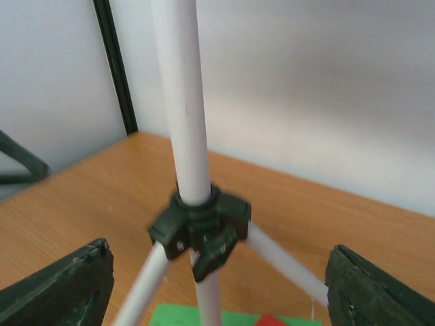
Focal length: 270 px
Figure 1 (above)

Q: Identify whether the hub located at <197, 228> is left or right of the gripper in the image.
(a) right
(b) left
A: b
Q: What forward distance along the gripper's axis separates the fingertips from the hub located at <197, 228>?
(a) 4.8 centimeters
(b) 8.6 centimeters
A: a
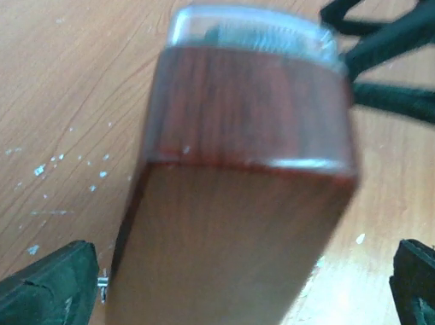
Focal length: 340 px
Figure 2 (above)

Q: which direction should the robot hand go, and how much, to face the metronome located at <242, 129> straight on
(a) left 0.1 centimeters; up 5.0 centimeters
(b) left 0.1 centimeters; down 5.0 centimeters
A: a
